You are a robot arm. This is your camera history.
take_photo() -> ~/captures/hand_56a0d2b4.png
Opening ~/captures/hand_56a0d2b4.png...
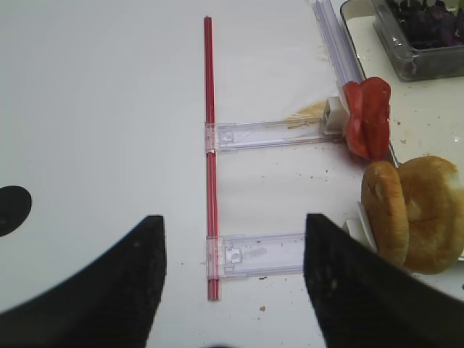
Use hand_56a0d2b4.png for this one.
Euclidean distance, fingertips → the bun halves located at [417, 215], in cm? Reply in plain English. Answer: About 21.2cm from the bun halves located at [417, 215].
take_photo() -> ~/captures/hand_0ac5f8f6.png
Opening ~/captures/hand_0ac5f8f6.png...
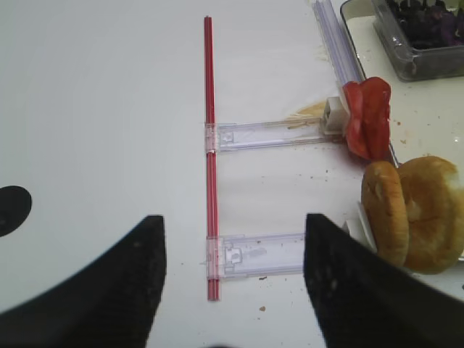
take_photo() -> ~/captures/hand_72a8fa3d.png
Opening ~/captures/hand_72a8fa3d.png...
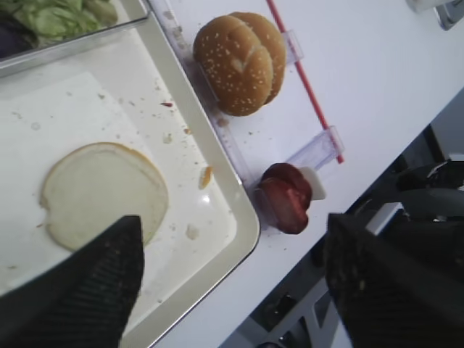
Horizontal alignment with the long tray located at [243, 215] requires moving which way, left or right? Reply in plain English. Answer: I'd say right.
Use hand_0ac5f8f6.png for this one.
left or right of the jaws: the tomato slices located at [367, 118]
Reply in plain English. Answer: From what I can see, right.
